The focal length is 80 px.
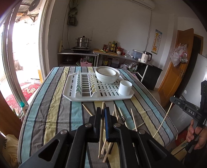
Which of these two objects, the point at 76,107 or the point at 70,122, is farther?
the point at 76,107

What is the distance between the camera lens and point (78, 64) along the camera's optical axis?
137.0 cm

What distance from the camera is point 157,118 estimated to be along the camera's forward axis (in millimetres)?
326

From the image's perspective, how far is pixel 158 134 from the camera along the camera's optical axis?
24.8 cm

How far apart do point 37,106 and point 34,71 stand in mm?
1298

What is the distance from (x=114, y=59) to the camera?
1624 millimetres

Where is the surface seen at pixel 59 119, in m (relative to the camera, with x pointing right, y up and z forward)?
(-0.165, -0.116, 0.255)

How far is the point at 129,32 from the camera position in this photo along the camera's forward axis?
53.87 inches

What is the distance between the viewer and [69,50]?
1334 mm

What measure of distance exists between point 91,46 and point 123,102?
157.3 cm

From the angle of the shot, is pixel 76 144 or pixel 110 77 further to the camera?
pixel 110 77

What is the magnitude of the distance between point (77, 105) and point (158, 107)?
18.42 inches

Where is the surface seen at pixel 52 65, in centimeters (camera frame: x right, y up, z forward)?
(-84.8, 39.1, 111.4)

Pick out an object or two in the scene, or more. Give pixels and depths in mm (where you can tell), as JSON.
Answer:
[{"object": "striped tablecloth", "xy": [51, 109], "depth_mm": 282}, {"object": "white cylindrical plastic cup", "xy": [125, 87], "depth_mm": 399}, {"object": "metal fork", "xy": [122, 119], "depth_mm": 304}, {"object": "white slotted plastic drying rack", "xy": [72, 93], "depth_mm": 377}, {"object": "pale wooden chopstick", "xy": [102, 122]}]

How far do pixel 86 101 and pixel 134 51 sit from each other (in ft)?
5.38

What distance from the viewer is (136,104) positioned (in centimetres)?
39.6

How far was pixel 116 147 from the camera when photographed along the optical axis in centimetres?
20.7

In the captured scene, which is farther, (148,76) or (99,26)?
(148,76)
